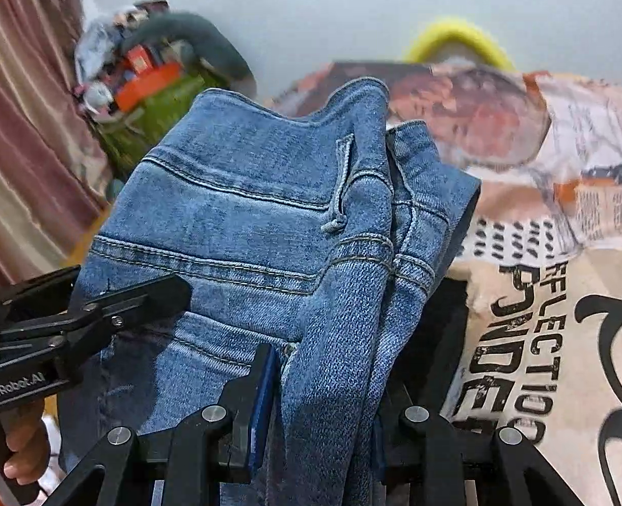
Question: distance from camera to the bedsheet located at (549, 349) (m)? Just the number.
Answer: 0.137

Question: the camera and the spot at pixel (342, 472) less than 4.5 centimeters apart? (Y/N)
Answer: N

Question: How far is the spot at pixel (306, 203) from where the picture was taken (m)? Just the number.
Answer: 0.144

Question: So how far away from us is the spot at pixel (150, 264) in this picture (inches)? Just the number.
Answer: 5.7

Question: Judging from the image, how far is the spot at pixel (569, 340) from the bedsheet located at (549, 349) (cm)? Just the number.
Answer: 1.4

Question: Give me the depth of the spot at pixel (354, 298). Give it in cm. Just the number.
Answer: 9.6

